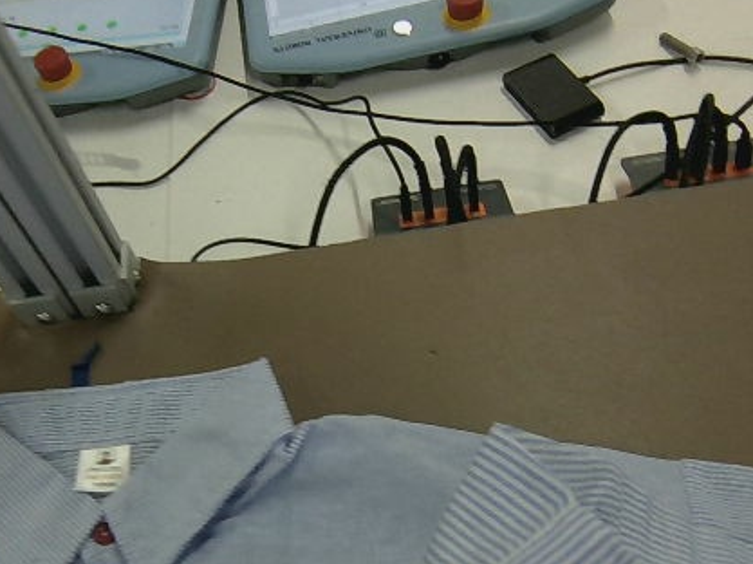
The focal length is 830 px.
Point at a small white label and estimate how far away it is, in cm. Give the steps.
Pixel: (103, 465)
Edges: (78, 469), (129, 469)
Apparent size = 129 - 78 = 51 px
Physical size ~ 2.5 cm
Depth = focal length * physical size / apparent size = 830 * 2.5 / 51 = 40.7 cm
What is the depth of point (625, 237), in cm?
43.6
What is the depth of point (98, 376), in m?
0.440
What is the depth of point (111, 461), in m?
0.411
